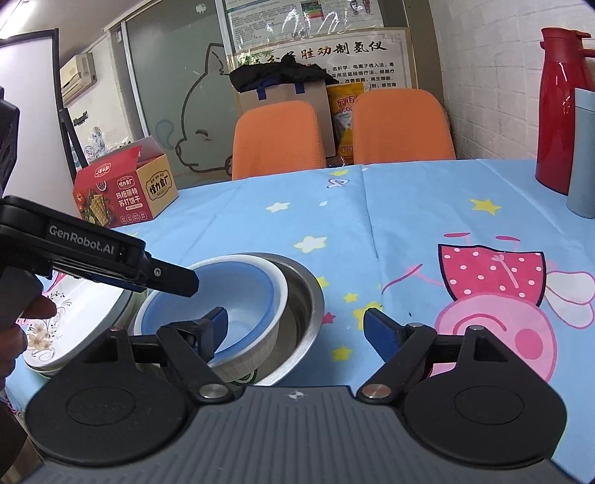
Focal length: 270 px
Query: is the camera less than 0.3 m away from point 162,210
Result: no
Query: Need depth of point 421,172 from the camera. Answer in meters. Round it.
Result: Somewhere near 0.46 m.
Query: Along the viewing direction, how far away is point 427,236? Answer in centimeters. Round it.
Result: The depth is 29 cm.
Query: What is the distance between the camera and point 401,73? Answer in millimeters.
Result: The depth is 1142 mm.
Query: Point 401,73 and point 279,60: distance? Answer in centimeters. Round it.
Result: Just about 63 cm.
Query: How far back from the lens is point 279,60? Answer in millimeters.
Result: About 1218 mm.
